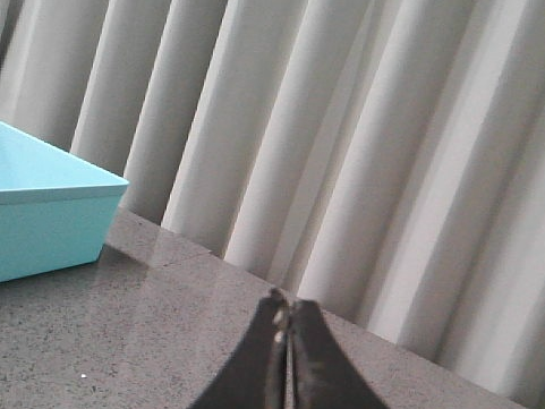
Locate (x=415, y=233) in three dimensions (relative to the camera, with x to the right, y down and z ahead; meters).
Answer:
(0.181, 0.037, 0.697)

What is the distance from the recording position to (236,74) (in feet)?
2.53

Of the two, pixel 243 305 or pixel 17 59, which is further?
pixel 17 59

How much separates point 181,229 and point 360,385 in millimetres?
775

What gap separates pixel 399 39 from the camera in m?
0.66

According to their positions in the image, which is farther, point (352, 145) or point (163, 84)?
point (163, 84)

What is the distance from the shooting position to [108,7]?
3.008 feet

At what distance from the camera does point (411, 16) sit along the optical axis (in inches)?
25.77

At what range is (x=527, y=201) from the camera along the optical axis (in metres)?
0.66

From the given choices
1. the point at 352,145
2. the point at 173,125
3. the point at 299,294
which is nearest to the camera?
the point at 352,145

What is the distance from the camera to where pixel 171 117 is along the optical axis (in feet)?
2.78

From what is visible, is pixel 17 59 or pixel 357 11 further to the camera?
pixel 17 59

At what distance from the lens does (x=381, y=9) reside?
2.332ft

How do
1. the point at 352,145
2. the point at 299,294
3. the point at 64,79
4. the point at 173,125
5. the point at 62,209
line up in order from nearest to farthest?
the point at 62,209, the point at 352,145, the point at 299,294, the point at 173,125, the point at 64,79

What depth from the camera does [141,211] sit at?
2.906 ft

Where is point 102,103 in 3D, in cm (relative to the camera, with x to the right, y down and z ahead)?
(-26.6, -15.9, 88.1)

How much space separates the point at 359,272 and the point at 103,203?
1.122 feet

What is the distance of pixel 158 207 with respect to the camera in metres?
0.89

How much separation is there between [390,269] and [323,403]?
67.4 cm

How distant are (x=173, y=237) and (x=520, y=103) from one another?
503 millimetres

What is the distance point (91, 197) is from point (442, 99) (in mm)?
435

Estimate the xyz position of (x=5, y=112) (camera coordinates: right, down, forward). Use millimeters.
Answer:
(-462, -159, 982)

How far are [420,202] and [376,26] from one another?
9.26 inches
